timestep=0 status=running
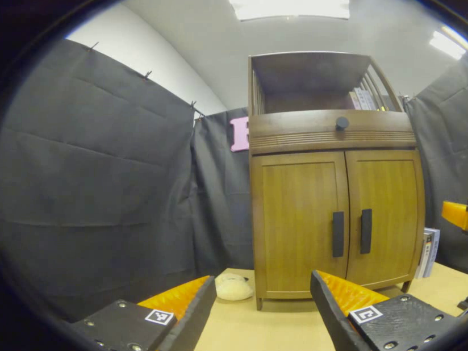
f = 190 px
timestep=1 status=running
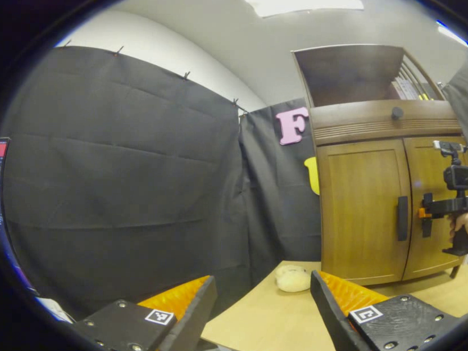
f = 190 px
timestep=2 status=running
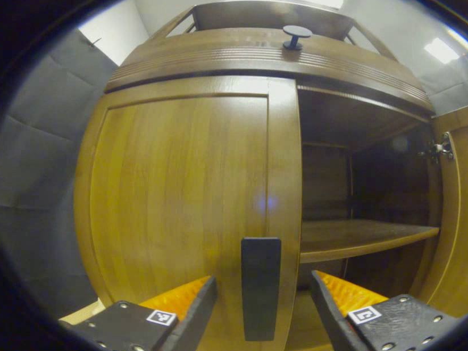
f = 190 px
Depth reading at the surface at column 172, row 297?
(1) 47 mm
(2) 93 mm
2
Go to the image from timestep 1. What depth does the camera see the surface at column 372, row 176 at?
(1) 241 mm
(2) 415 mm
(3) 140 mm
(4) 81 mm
2
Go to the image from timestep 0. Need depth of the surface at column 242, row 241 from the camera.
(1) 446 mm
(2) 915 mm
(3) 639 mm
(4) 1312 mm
4
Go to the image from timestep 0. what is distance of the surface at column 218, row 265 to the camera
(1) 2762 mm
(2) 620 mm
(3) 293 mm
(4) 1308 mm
4
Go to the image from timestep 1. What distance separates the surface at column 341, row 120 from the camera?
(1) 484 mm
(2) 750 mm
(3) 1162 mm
1
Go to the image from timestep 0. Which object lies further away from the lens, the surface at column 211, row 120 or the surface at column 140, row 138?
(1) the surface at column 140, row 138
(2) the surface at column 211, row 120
2
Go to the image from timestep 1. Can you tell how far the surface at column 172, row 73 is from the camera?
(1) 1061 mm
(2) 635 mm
1
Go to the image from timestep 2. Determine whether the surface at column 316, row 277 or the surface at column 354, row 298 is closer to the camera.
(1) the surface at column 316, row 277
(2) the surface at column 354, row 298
2
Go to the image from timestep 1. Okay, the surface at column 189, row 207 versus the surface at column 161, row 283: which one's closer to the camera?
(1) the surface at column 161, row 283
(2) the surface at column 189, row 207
1
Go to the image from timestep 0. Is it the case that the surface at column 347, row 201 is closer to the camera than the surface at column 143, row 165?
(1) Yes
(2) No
1
